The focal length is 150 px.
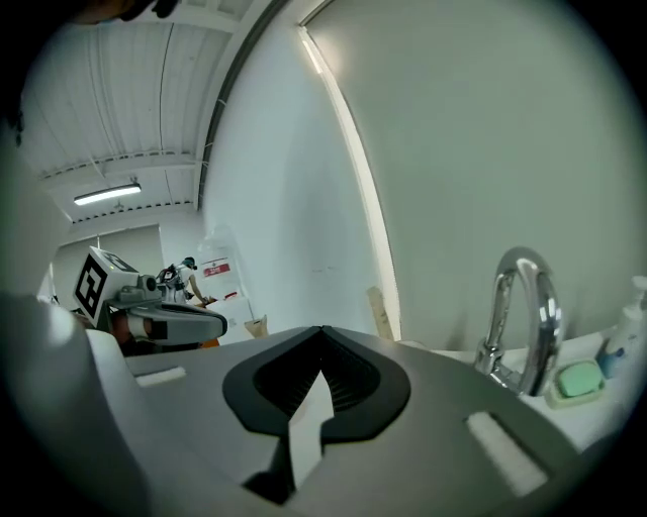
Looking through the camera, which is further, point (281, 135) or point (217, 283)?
point (217, 283)

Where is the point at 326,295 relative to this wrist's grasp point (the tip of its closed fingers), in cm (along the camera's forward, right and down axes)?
(32.0, 1.4, 7.0)

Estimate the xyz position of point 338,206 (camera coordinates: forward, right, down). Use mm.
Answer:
(345, 34, -107)

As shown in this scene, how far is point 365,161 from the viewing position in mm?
427

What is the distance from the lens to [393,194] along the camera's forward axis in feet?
1.300

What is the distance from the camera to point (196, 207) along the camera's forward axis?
3046mm

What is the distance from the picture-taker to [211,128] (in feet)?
4.273

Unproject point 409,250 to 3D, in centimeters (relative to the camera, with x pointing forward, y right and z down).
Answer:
(39.2, 24.0, -0.5)

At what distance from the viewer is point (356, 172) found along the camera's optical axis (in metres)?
0.406

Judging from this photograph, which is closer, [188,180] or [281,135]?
[281,135]

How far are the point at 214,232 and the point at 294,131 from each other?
985mm

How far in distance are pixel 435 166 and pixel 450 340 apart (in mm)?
482

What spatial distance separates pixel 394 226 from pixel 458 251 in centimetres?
18.2

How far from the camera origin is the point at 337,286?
15.35 inches

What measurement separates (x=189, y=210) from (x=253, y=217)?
393.5cm

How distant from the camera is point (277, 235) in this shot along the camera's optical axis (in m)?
0.564

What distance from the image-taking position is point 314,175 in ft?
1.236

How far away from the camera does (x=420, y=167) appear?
0.331m

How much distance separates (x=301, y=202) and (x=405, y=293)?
410mm

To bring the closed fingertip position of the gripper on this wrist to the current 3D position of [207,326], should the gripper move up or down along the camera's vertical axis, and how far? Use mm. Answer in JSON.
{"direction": "down", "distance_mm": 28}

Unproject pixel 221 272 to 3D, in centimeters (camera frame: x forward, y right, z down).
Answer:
(97.9, -73.4, 14.2)

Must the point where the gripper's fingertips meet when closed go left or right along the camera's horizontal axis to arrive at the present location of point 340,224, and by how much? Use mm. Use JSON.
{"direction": "right", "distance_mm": 45}

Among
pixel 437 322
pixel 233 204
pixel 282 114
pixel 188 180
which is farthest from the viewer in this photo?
pixel 188 180

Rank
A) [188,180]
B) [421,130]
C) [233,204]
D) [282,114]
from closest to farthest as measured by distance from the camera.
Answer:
[421,130], [282,114], [233,204], [188,180]

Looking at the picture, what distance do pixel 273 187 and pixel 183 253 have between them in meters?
3.949

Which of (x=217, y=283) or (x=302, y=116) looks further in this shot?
(x=217, y=283)

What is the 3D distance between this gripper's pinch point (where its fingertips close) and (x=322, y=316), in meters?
0.376
